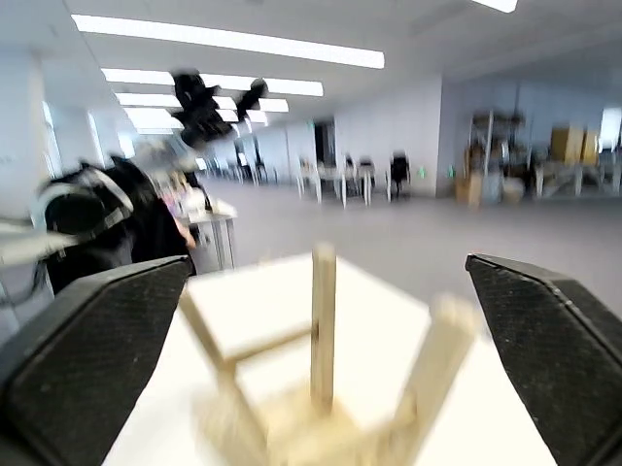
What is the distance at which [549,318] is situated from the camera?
65 millimetres

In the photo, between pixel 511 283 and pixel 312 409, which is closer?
pixel 511 283

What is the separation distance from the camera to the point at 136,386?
0.07m

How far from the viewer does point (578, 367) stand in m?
0.06

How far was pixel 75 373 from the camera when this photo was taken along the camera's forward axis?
0.06 m

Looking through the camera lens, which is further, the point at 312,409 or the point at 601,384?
the point at 312,409

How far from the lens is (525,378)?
0.238 ft

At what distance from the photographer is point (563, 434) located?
0.06 meters

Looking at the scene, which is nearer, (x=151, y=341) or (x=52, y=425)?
(x=52, y=425)

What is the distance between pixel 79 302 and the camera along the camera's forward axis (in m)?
0.06

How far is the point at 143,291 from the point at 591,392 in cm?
10.1

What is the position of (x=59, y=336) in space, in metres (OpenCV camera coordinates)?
(-0.050, 0.017, 0.056)

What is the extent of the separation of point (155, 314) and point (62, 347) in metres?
0.02

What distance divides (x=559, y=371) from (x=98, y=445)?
0.10 metres

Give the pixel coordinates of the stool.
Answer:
(321,399)

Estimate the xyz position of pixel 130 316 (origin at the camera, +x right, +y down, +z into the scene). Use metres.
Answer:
(-0.046, 0.017, 0.071)

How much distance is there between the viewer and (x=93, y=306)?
6.2cm
